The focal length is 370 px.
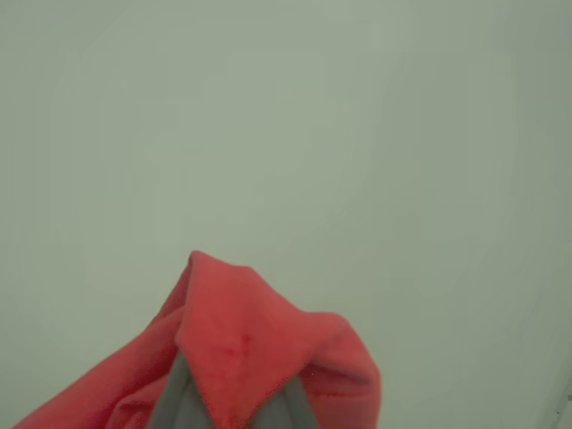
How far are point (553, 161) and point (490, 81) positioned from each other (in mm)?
195

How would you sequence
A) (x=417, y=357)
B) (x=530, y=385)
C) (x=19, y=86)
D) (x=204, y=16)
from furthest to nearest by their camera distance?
(x=530, y=385) > (x=417, y=357) > (x=204, y=16) > (x=19, y=86)

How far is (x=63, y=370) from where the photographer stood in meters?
0.619

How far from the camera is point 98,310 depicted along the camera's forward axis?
63.9cm

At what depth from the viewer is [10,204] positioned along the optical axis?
55.6 centimetres

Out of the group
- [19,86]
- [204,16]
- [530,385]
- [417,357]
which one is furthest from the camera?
[530,385]

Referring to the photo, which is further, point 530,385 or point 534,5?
point 530,385

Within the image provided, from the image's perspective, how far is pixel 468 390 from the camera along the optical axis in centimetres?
80.5

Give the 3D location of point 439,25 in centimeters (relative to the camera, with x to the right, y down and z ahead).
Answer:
(25.7, -32.2, 70.2)

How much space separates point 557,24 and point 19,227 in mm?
977

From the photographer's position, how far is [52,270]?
597 millimetres

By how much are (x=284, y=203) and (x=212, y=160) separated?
16.5cm

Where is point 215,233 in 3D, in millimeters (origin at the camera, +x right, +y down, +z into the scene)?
(-142, 35, 712)

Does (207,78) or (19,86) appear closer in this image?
(19,86)

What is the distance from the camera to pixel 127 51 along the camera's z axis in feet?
2.016

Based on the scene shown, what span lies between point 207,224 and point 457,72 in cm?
51.1

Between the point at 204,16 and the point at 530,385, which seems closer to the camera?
the point at 204,16

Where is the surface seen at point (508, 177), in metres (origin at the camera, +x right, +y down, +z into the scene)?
(0.401, -0.066, 0.747)

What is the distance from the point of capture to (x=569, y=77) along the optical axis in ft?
2.377

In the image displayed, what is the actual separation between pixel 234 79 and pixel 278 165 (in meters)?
0.174

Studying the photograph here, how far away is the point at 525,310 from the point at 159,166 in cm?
77.2

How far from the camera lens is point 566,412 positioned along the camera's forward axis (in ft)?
2.821

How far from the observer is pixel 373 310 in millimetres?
700
